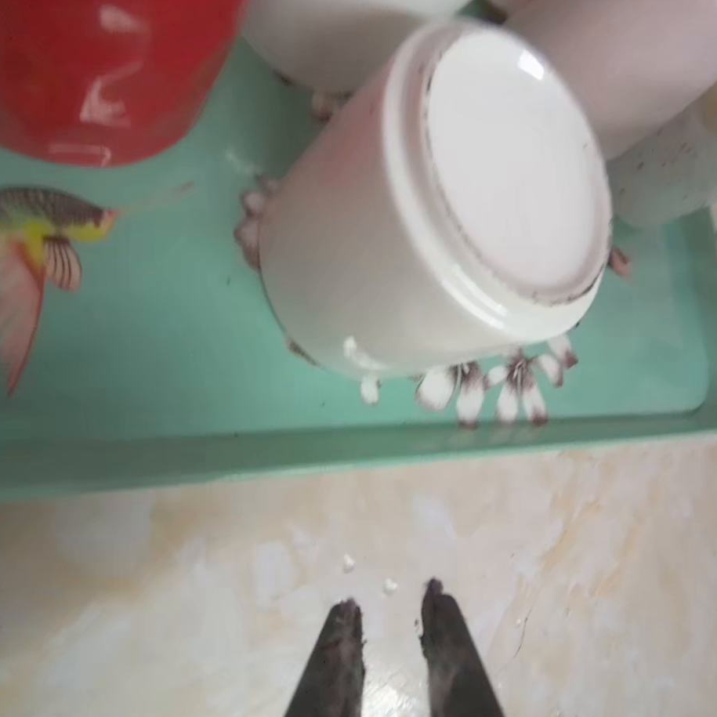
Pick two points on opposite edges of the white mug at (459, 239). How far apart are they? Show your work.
Actual size ≈ 7.9 cm
Opposite edges: (333, 119), (559, 334)
Size in the image = √((559 - 333)² + (334 - 119)²) = 312 px
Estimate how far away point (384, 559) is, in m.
0.188
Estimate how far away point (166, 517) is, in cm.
14.9
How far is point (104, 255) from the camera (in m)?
0.150
